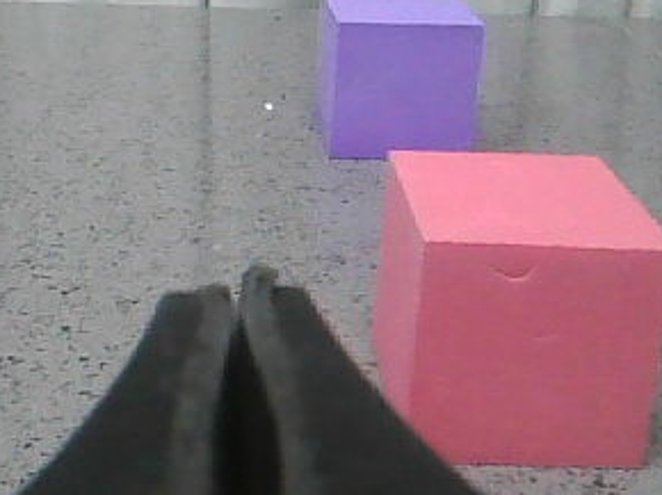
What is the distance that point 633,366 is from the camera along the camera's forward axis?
282mm

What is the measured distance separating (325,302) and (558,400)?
0.318 ft

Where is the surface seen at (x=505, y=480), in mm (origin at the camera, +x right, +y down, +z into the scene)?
(42, 55, 287)

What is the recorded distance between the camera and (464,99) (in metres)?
0.469

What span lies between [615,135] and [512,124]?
0.046 m

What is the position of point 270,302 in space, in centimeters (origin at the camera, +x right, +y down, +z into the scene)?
(-0.6, 0.6, 11.5)

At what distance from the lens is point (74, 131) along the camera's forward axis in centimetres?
48.7

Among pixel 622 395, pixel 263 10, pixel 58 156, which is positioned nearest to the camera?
pixel 622 395

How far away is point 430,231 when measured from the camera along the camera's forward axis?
26.8 cm

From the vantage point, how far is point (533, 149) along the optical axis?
501 mm

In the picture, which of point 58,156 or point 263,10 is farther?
point 263,10

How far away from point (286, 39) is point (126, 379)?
0.568 metres

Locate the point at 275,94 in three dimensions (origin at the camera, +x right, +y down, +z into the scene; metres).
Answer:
(-0.027, -0.075, 0.551)

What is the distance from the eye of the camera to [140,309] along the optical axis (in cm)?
34.8

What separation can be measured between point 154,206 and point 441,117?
0.131m

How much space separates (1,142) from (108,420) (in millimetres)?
403

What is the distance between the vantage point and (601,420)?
0.945 ft

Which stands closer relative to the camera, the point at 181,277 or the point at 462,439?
the point at 462,439

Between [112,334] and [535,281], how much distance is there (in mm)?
130

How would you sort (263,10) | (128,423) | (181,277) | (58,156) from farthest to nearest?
1. (263,10)
2. (58,156)
3. (181,277)
4. (128,423)

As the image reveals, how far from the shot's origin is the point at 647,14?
742 mm

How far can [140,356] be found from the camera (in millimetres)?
104

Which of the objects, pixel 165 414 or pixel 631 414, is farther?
pixel 631 414
